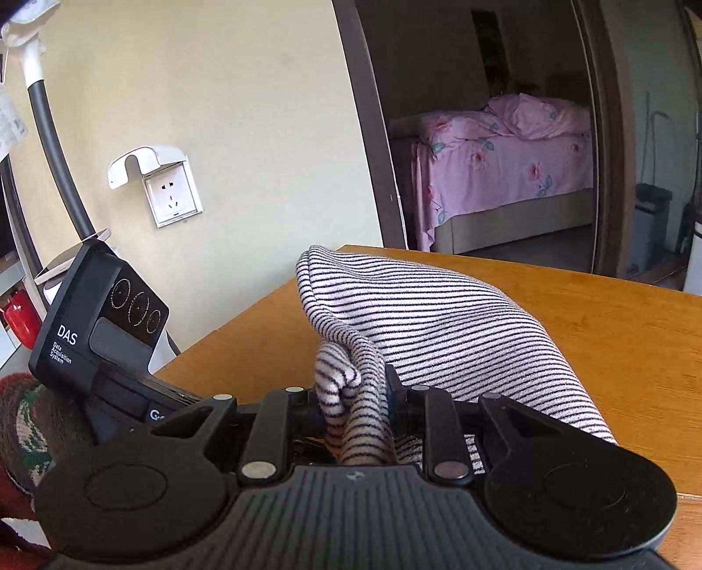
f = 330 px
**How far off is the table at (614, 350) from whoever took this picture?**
21.3 cm.

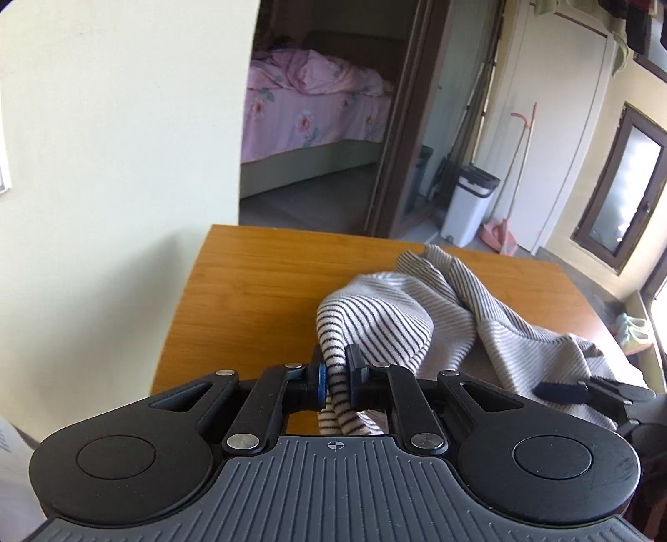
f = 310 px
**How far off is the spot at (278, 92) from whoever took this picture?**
111.1 cm.

